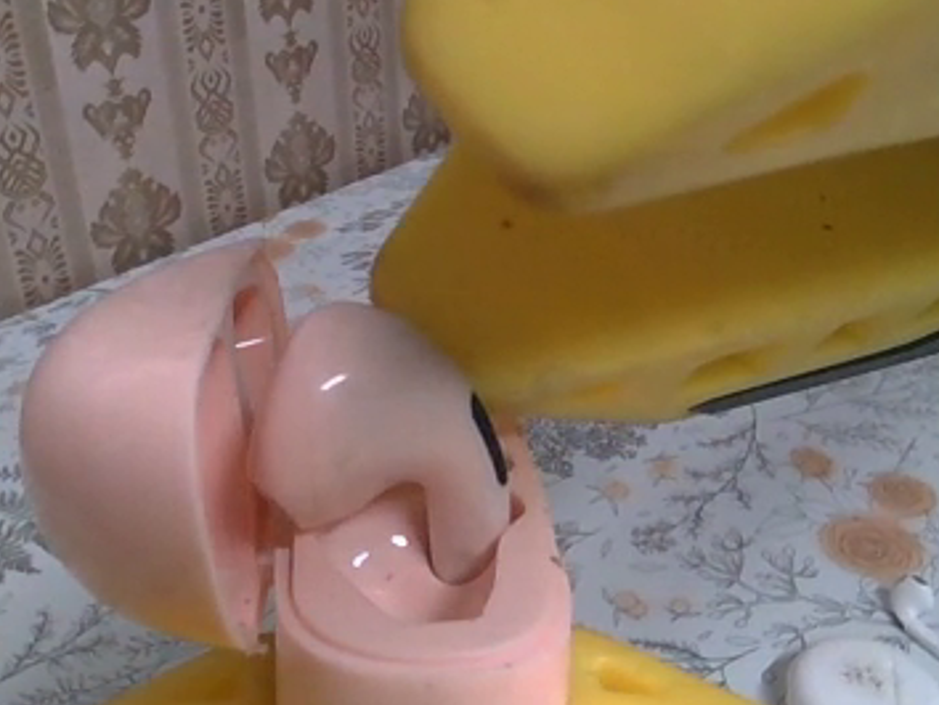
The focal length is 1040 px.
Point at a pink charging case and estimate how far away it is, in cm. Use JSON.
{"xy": [423, 685], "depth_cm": 6.0}
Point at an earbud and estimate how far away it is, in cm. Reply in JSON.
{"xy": [370, 417], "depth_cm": 7.0}
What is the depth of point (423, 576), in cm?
7.1
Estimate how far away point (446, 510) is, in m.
0.072
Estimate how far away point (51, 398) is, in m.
0.066
